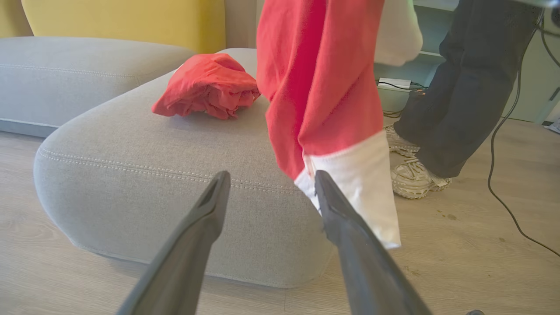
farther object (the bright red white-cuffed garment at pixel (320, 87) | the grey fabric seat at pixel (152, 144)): grey fabric seat
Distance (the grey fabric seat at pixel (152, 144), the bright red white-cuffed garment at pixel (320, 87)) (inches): 12.0
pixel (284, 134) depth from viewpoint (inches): 8.3
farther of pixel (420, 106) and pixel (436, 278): pixel (420, 106)
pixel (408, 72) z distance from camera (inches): 60.1
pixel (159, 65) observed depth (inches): 32.7
